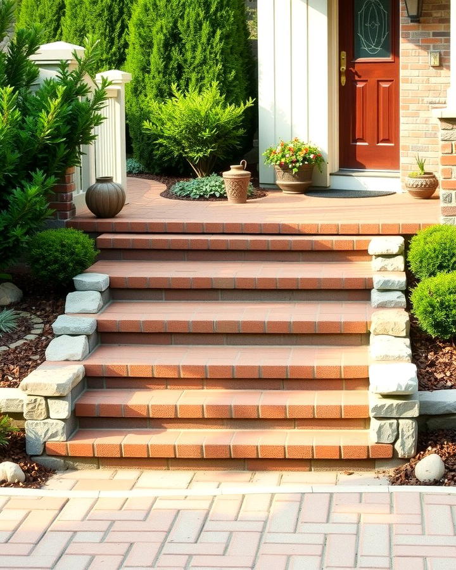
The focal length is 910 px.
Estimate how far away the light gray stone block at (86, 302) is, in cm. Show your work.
Endpoints: (65, 302), (103, 302)
Real size ~ 28.0 cm
Size in pixels = 103 - 65 = 38 px
Depth = focal length * real size / size in pixels = 910 * 28.0 / 38 = 670.5 cm
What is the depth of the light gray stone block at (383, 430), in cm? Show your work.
Endpoints: (369, 430), (398, 430)
Real size ~ 17.0 cm
Size in pixels = 398 - 369 = 29 px
Depth = focal length * real size / size in pixels = 910 * 17.0 / 29 = 533.4 cm
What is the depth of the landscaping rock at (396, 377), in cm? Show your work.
Endpoints: (369, 380), (418, 379)
Real size ~ 29.5 cm
Size in pixels = sqrt((418 - 369)**2 + (380 - 379)**2) = 49 px
Depth = focal length * real size / size in pixels = 910 * 29.5 / 49 = 547.9 cm
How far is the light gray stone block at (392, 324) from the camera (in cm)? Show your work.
Endpoints: (370, 323), (409, 323)
Real size ~ 26.8 cm
Size in pixels = 409 - 370 = 39 px
Depth = focal length * real size / size in pixels = 910 * 26.8 / 39 = 625.3 cm
